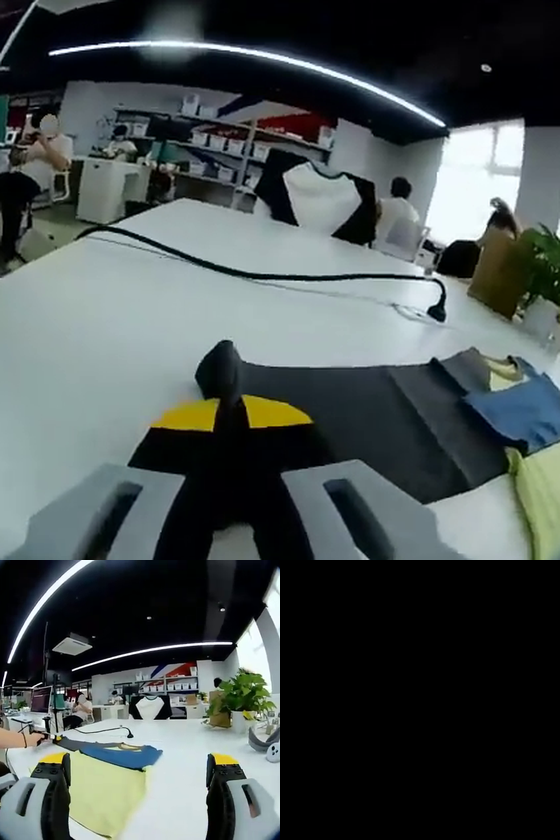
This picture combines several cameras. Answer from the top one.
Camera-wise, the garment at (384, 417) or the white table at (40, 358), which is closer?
the white table
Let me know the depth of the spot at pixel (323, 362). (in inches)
8 inches
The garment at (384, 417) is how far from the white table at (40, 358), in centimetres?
21 centimetres
